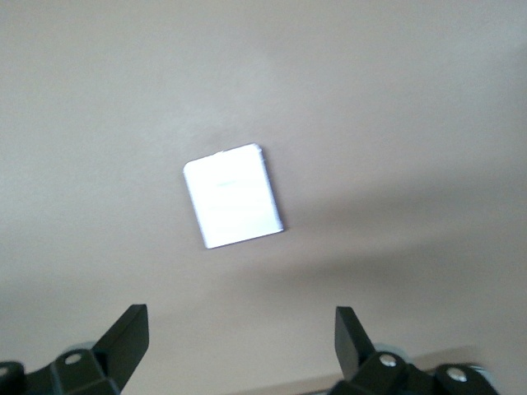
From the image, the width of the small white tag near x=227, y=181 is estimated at 3.0 inches.
